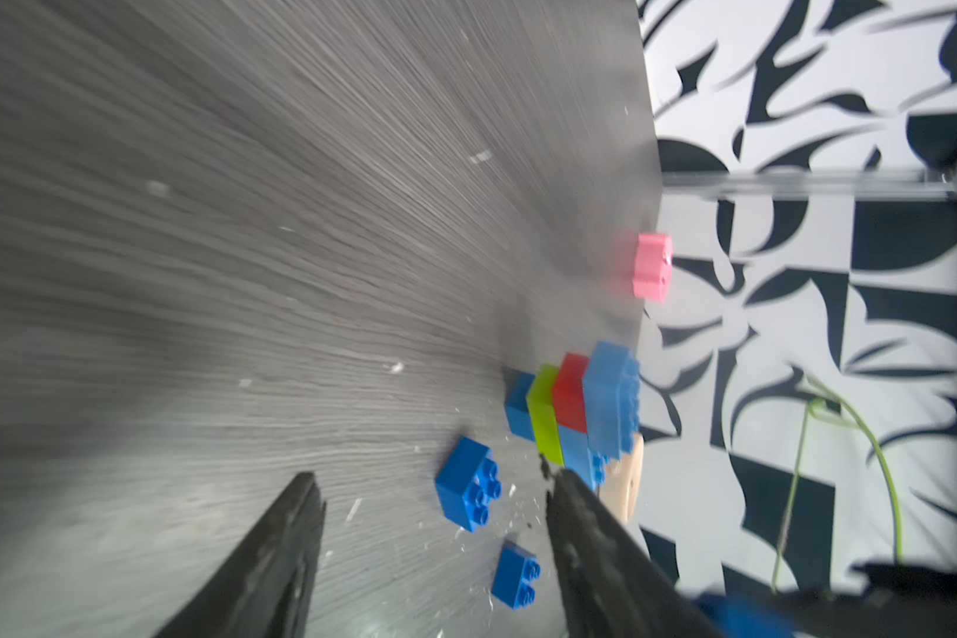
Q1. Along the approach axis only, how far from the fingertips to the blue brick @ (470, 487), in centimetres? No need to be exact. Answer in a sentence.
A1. The gripper's remaining advance to be level with the blue brick @ (470, 487) is 8 cm.

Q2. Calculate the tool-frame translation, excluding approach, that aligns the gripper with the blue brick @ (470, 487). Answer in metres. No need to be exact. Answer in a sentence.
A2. To center the blue brick @ (470, 487) on the tool axis, the gripper moves 0.02 m right and 0.10 m down.

